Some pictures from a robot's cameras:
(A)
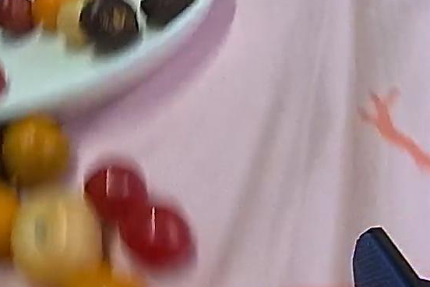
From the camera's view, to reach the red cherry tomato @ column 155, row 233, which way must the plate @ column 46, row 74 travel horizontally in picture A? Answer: right
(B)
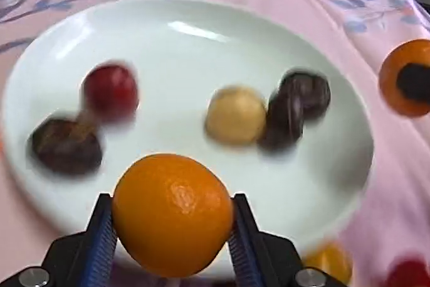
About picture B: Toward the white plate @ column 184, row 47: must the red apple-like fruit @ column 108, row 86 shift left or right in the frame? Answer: right
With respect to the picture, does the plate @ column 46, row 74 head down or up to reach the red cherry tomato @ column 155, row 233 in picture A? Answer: down
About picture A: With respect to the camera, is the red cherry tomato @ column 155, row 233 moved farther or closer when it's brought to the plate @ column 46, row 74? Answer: farther
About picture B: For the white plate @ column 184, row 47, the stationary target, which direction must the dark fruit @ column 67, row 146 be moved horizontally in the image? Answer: right
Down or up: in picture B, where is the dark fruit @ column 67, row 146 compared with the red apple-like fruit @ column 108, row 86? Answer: down
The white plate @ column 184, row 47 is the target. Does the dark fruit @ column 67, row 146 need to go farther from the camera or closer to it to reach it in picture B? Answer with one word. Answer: farther
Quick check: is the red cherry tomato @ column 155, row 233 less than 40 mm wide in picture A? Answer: yes
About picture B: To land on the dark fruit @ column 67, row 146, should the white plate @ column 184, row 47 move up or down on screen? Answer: down
